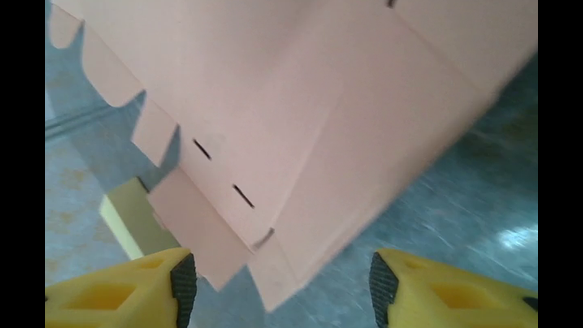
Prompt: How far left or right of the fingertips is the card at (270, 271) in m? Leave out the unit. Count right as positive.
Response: -0.008

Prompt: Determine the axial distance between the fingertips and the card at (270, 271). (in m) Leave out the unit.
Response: 0.095

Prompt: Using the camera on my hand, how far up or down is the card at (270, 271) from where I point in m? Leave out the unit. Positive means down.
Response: +0.110

